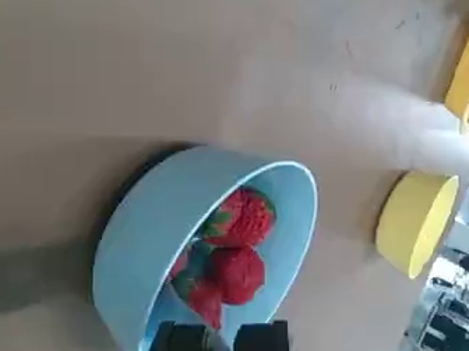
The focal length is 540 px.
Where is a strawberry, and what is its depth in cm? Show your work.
Position in the image: (236, 269)
Opposite edges: (208, 275), (264, 275)
Size in the image = 264 - 208 = 56 px
Actual size ≈ 2.9 cm
Distance from the camera = focal length × actual size / size in the image = 540 × 2.9 / 56 = 28.0 cm
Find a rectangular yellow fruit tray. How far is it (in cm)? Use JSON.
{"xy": [466, 68], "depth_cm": 56.4}
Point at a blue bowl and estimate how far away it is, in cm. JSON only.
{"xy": [157, 220], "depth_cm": 20.2}
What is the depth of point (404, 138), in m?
0.523
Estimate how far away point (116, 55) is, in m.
0.197
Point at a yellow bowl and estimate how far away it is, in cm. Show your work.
Position in the image: (419, 204)
Opposite edges: (393, 263), (433, 174)
Size in the image = √((433 - 393)² + (263 - 174)²) = 98 px
Actual size ≈ 9.9 cm
Distance from the camera = focal length × actual size / size in the image = 540 × 9.9 / 98 = 54.6 cm
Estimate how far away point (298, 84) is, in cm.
31.3
